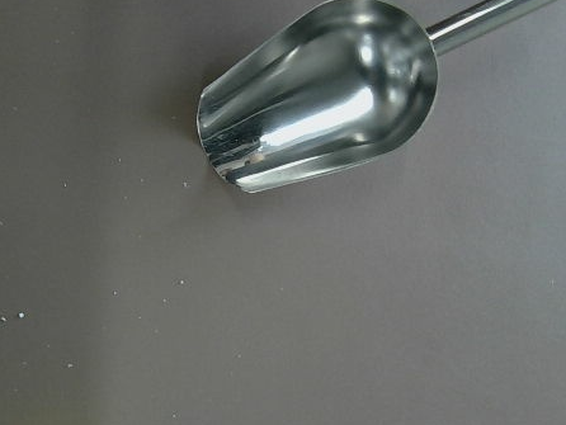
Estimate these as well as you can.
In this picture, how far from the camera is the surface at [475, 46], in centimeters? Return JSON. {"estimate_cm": 40.2}
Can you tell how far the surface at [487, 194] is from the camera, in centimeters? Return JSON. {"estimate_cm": 40.7}
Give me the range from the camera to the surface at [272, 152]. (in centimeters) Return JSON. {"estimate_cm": 36.3}
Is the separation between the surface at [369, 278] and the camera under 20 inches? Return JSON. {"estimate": true}
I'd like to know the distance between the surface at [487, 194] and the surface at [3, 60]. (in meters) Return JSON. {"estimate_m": 0.328}
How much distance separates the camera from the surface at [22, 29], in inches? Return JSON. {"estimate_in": 14.0}
